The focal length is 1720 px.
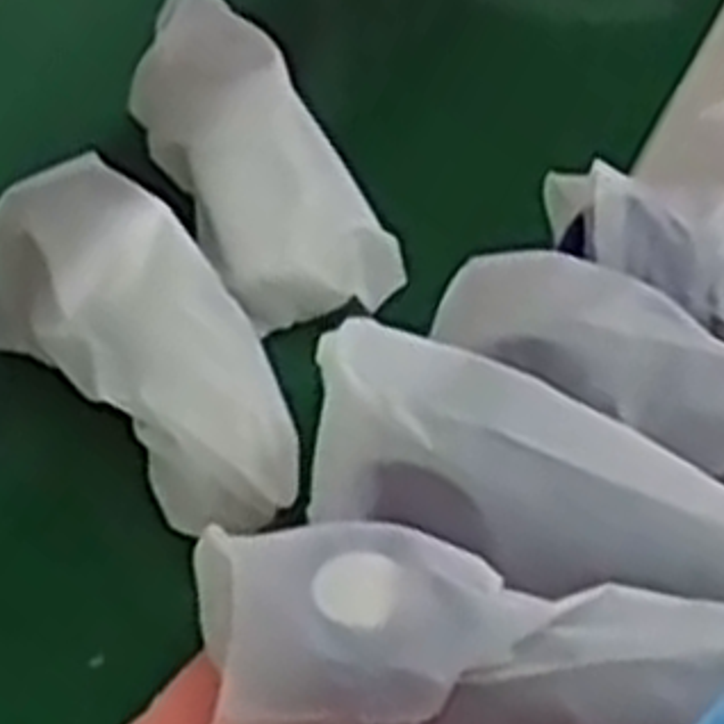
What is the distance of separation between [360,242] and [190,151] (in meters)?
0.092

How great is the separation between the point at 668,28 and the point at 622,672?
0.628 m

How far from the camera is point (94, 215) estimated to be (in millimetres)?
651

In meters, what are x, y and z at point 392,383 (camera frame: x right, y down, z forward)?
(0.009, 0.007, 0.524)

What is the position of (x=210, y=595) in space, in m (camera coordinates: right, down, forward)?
(-0.042, 0.065, 0.479)

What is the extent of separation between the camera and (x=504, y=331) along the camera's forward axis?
0.580 m

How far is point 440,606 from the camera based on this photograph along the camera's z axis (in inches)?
18.26

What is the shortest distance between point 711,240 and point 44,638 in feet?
0.895

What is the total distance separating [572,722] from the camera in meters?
0.463

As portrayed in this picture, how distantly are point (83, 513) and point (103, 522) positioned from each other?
0.40 inches

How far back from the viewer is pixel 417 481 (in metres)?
0.516

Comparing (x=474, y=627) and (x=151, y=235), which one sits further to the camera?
(x=151, y=235)

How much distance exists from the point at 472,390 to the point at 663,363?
7.0 centimetres

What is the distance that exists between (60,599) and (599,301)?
8.44 inches

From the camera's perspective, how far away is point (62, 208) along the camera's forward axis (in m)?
0.656

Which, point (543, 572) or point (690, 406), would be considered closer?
point (543, 572)

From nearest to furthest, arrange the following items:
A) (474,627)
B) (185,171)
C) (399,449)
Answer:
(474,627) < (399,449) < (185,171)

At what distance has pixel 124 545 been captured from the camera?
60.5cm

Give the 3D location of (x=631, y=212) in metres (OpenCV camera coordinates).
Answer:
(0.094, -0.052, 0.611)

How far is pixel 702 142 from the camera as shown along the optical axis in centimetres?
70.9

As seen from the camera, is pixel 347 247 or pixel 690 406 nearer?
pixel 690 406

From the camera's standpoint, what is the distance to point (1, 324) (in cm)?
65.7

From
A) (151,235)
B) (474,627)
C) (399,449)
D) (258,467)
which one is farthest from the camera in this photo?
(151,235)
